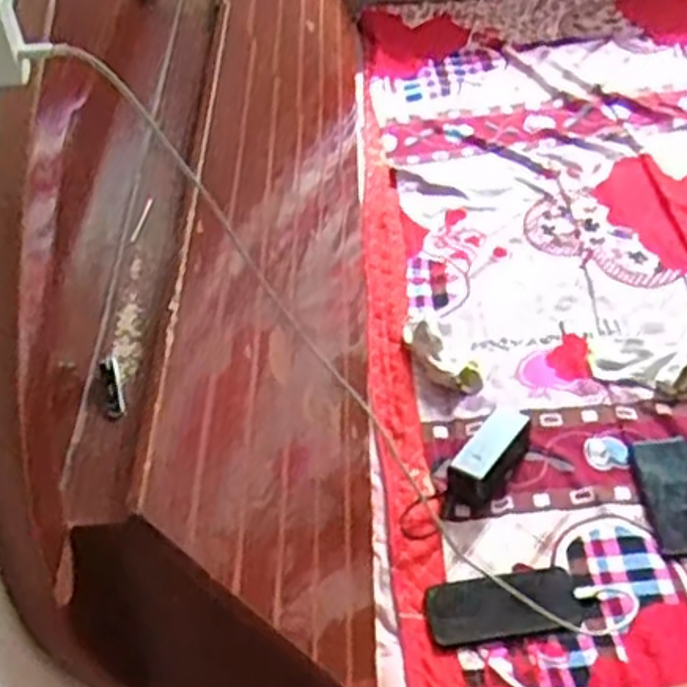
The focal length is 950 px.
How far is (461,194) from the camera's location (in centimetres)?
161.0

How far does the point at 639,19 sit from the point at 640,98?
0.28m

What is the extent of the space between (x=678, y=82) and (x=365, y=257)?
0.76 meters

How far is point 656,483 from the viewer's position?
44.70 inches

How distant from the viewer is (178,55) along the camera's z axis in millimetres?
1222

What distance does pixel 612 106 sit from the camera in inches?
68.97

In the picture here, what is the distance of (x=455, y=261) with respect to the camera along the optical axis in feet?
4.88

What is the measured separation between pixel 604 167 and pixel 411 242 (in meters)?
0.36

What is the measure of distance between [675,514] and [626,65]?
1062 mm

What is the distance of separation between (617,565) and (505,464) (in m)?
0.18

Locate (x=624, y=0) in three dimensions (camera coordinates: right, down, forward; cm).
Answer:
(56.3, -68.4, 193.2)

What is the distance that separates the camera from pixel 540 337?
4.439 ft

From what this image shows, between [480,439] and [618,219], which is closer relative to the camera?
[480,439]

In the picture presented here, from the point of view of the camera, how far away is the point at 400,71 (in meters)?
1.93

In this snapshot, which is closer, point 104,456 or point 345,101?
point 104,456

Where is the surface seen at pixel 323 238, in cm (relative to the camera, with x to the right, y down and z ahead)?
(-3.0, -15.8, 143.7)

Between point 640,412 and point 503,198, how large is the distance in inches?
19.68

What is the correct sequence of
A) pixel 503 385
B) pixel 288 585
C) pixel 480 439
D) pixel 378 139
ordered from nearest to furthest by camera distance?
pixel 288 585
pixel 480 439
pixel 503 385
pixel 378 139

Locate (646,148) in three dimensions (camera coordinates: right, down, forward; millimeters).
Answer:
(518, -332, 1634)

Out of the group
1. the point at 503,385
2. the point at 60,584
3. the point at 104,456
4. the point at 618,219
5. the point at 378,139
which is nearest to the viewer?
the point at 60,584

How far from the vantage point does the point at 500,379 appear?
128.5 cm

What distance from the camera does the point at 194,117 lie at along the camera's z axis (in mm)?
1228
